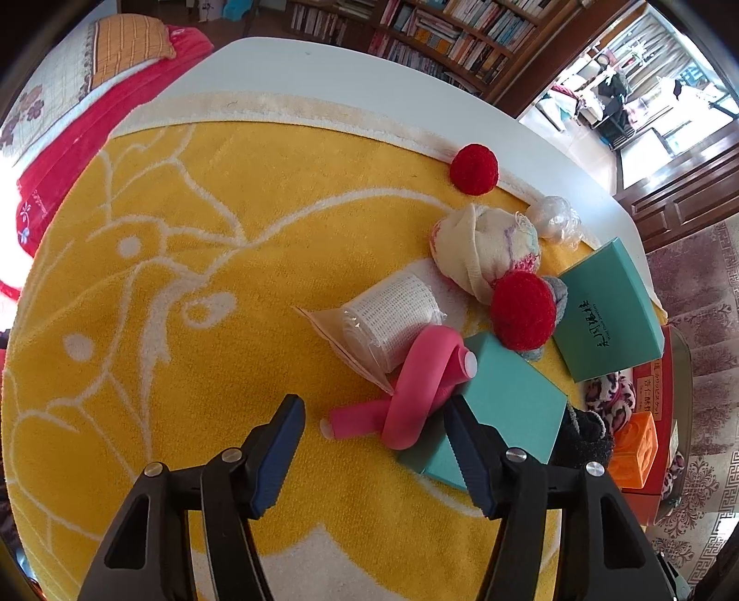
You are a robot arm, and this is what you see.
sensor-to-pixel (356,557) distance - 0.120 m
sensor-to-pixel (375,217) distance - 0.174 m
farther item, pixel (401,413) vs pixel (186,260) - pixel (186,260)
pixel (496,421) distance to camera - 0.129 m
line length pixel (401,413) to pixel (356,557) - 0.098 m
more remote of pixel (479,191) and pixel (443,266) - pixel (479,191)
